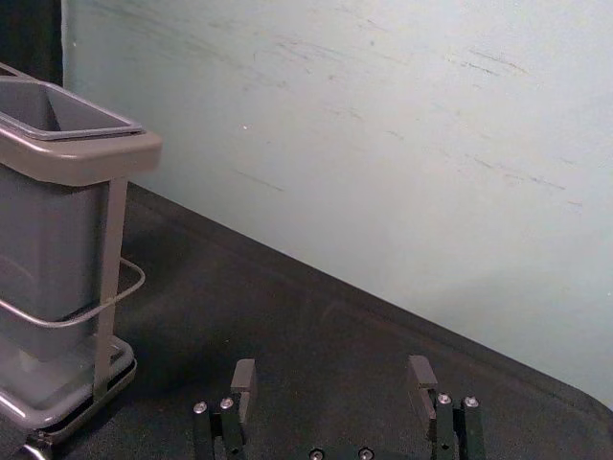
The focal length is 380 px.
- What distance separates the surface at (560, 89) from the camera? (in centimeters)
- about 54.5 cm
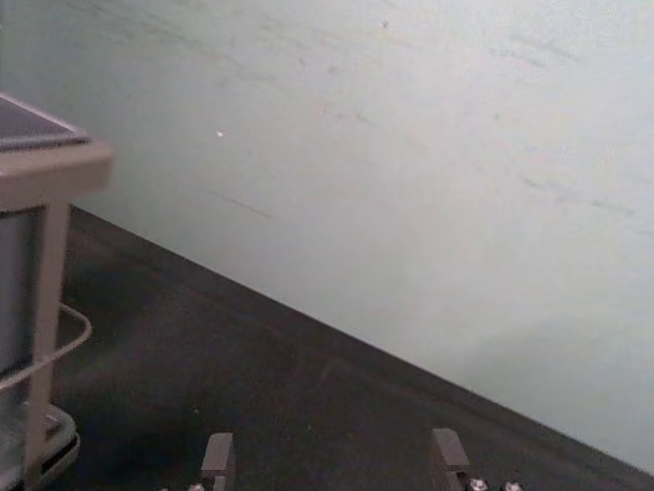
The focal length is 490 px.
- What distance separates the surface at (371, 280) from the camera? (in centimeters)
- about 73.2 cm
